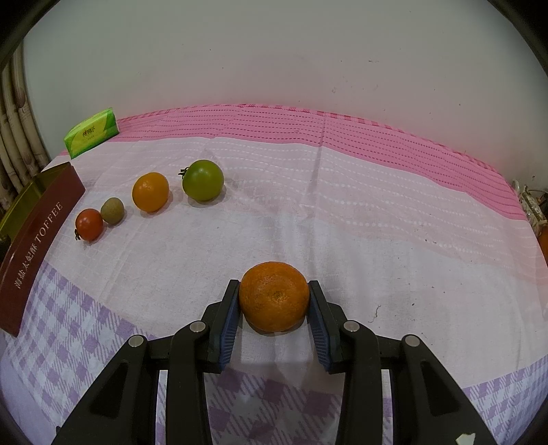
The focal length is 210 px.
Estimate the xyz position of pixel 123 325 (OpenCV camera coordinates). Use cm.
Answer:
(-9.9, 6.1, 10.4)

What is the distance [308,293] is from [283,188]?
0.360 feet

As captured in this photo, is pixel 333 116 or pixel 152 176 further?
pixel 333 116

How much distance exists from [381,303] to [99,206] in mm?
283

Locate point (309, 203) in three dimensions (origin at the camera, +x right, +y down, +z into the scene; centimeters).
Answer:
(3.1, -2.4, 17.3)

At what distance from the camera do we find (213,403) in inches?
3.18

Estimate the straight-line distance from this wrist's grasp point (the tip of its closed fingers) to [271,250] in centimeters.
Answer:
2.9

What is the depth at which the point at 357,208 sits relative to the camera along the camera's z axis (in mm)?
172

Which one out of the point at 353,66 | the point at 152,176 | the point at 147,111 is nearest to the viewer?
the point at 152,176

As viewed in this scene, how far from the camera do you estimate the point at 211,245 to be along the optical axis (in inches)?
5.83

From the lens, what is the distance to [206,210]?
171mm

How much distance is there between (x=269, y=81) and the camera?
313 mm

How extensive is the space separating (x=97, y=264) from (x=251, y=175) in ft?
0.547

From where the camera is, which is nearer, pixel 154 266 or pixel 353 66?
pixel 154 266

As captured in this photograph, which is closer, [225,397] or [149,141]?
[225,397]

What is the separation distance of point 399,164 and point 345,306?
216mm

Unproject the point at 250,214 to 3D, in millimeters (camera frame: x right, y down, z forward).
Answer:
(-17, -15, 168)

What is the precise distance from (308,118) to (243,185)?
207 millimetres

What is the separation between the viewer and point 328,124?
0.296 metres

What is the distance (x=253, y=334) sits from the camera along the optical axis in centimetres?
10.8

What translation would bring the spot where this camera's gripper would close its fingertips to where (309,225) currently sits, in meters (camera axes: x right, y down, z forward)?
(0.027, -0.042, 0.028)

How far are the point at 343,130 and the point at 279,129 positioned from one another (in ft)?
0.327

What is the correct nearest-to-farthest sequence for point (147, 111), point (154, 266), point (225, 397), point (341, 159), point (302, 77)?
point (225, 397) < point (154, 266) < point (341, 159) < point (302, 77) < point (147, 111)

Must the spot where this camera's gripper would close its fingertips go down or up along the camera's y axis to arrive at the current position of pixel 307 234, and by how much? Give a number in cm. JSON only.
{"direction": "up", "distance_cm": 3.5}

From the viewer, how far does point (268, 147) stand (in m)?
0.241

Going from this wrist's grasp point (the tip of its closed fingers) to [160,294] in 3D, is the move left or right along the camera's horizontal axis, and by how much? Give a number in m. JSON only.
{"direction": "left", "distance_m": 0.075}

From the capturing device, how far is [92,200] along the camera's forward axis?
187 mm
